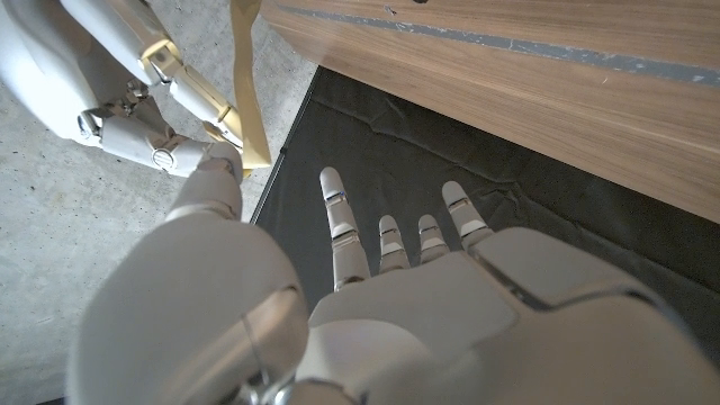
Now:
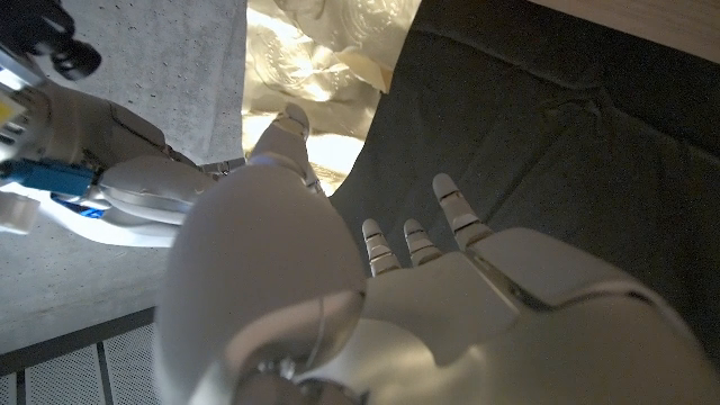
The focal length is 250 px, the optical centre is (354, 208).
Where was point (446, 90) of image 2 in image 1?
[403, 177]
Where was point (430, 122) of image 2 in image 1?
[391, 201]
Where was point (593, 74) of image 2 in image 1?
[508, 172]
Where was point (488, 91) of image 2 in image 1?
[436, 180]
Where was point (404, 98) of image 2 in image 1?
[370, 181]
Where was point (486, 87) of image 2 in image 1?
[434, 176]
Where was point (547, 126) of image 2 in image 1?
[481, 208]
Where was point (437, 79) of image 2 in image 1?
[396, 168]
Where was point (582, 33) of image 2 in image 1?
[497, 144]
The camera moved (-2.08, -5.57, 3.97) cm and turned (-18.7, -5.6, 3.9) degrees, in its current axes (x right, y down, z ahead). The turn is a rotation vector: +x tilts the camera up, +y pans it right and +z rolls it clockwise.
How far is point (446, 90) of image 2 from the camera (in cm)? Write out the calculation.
Match in image 1: (403, 177)
Lens distortion: small, but non-square pixels can throw off triangulation
Depth ≈ 54.8 cm
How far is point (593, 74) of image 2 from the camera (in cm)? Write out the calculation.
Match in image 1: (508, 172)
Lens distortion: small, but non-square pixels can throw off triangulation
Depth ≈ 40.5 cm
